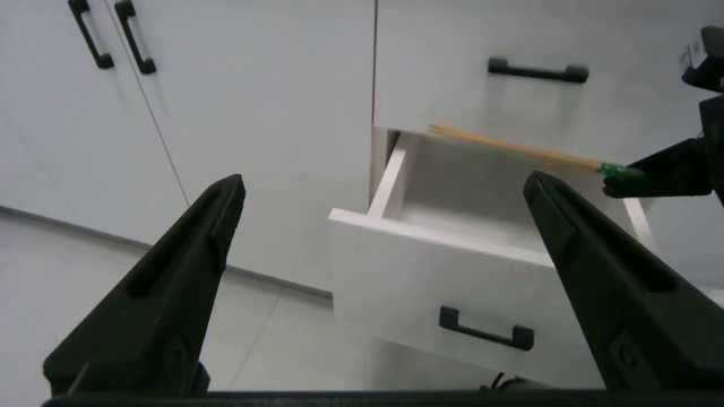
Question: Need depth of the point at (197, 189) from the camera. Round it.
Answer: around 70cm

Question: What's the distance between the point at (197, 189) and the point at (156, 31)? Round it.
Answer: around 28cm

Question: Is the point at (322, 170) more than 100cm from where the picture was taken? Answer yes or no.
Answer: no

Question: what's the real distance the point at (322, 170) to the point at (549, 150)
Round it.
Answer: around 32cm

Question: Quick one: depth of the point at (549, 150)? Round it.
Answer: around 47cm

